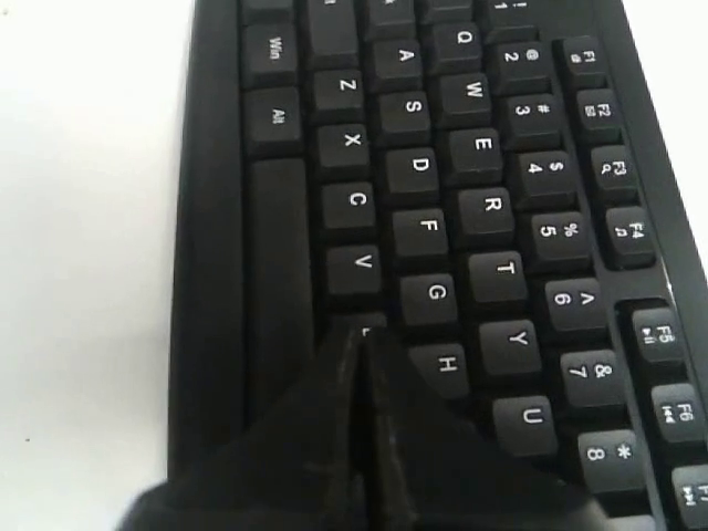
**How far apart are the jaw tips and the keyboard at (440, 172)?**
The keyboard at (440, 172) sits 0.071 m from the gripper's fingertips.

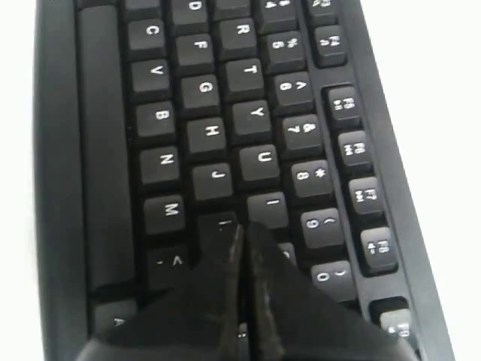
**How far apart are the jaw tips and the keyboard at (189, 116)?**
The keyboard at (189, 116) sits 0.065 m from the gripper's fingertips.

